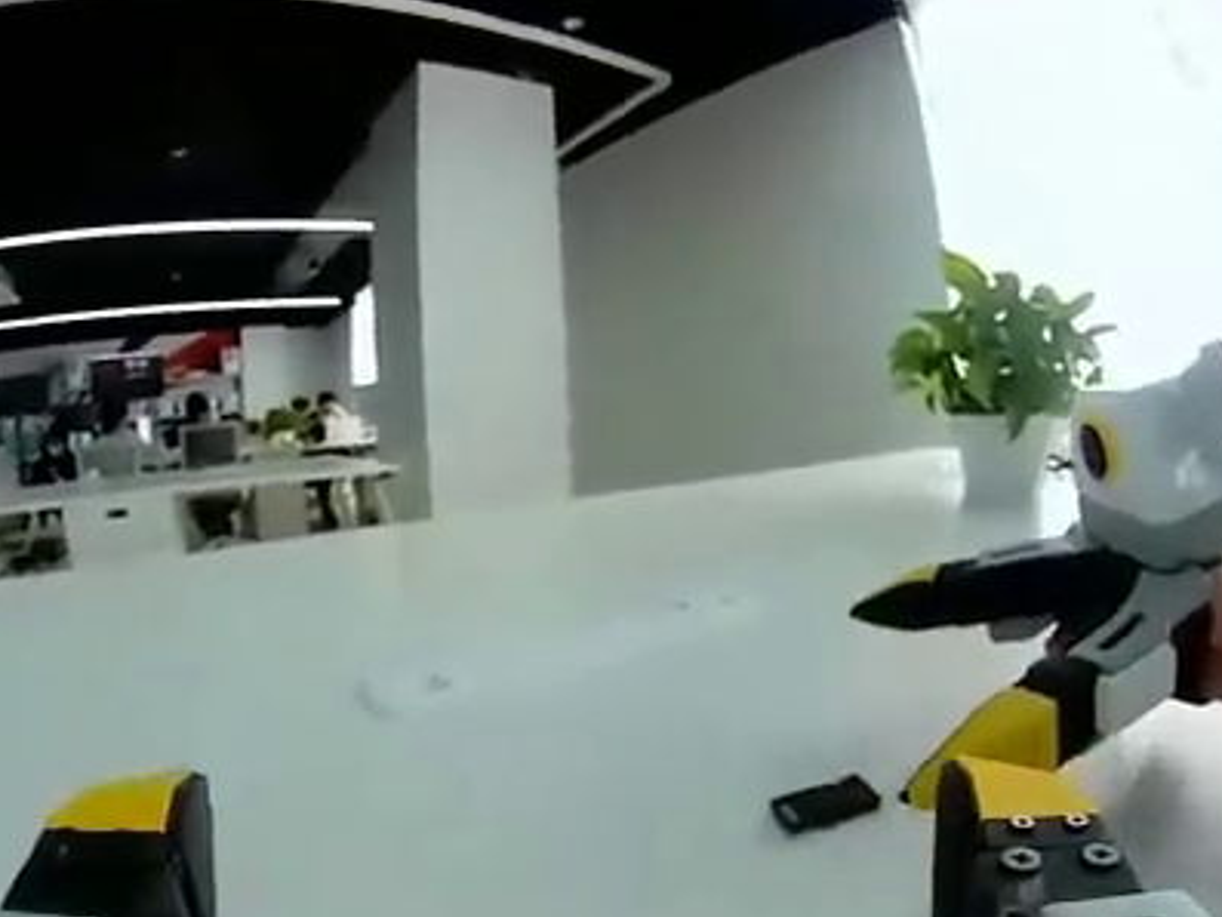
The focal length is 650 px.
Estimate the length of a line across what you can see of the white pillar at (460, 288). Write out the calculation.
Real size ~ 86.9 cm
Edge pixels: (376, 294), (560, 283)
Apparent size = sqrt((560 - 376)**2 + (294 - 283)**2) = 184 px
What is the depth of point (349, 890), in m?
0.175
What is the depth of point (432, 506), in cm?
267.6
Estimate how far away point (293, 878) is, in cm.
17.8
